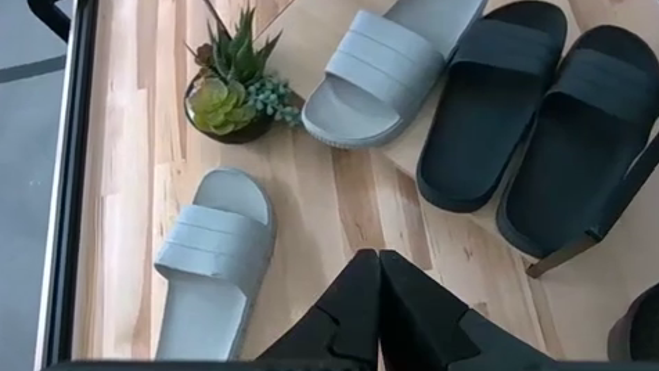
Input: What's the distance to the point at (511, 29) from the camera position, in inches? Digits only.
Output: 16.9
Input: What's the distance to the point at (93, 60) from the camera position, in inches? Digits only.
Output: 25.4
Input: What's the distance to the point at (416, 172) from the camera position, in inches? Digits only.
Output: 17.9
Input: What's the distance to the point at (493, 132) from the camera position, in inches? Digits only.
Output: 16.2
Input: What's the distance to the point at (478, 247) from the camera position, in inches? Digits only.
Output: 17.9
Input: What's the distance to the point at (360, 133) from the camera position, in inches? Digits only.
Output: 17.6
